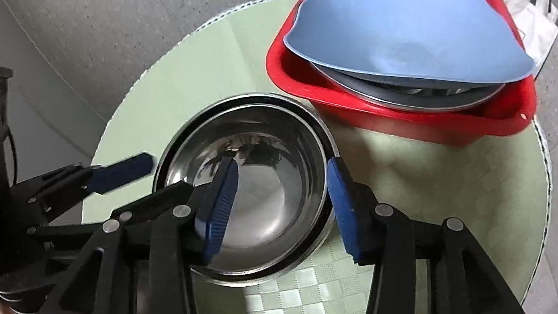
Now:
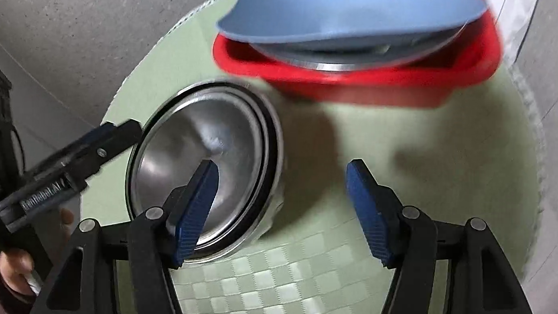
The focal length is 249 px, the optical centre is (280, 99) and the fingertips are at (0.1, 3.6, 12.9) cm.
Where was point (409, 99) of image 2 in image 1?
[442, 138]
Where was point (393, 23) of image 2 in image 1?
[442, 68]
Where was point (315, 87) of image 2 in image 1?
[358, 114]
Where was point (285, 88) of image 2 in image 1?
[326, 110]
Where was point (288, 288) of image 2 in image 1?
[314, 307]
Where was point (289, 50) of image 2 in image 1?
[342, 75]
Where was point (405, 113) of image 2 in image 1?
[435, 150]
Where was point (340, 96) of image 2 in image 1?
[380, 126]
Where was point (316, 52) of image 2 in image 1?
[365, 82]
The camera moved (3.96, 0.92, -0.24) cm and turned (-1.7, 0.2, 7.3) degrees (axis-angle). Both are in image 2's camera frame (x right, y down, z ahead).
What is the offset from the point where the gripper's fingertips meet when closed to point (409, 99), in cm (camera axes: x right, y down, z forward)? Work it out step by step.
Same point in image 1: (442, 138)
Lens distortion: too large to triangulate
Depth ≈ 17.5 cm
Right of the camera ≈ 10.0 cm
Down from the camera ≈ 0.0 cm
From the fingertips = (right, down, depth) - fingertips = (10.0, 0.0, 17.5) - (0.1, 3.6, 12.9) = (9.9, -3.6, 4.6) cm
Between the fingers? no
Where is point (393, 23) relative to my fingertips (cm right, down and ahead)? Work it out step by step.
Same point in image 1: (442, 68)
Lens distortion: too large to triangulate
Depth ≈ 20.7 cm
Right of the camera ≈ 10.6 cm
Down from the camera ≈ -7.1 cm
From the fingertips = (right, down, depth) - fingertips = (10.6, -7.1, 20.7) - (0.1, 3.6, 12.9) = (10.5, -10.7, 7.8) cm
Between the fingers? no
